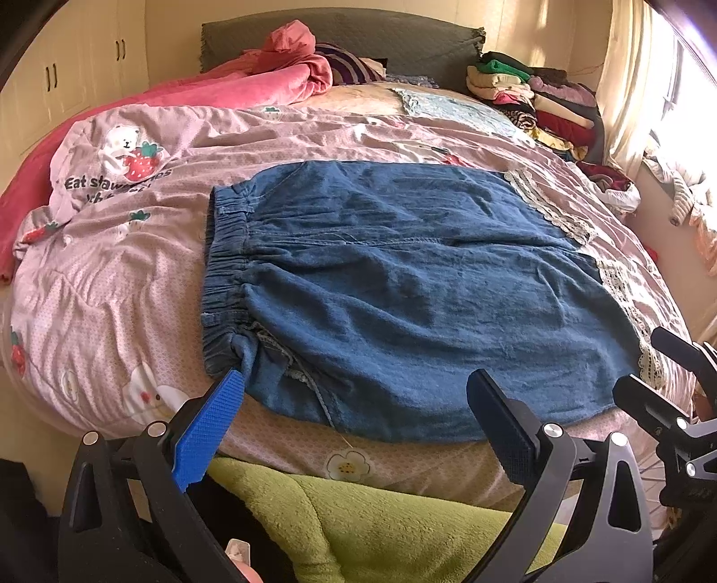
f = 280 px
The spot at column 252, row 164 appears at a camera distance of 36.0 cm.
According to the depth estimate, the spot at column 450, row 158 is 42.6 cm from the camera.
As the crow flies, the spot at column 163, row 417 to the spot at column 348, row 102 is 98.7 cm.
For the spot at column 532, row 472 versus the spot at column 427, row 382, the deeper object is the spot at column 427, row 382.
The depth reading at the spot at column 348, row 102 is 77.9 cm.
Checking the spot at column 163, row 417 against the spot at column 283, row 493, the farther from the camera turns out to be the spot at column 163, row 417.
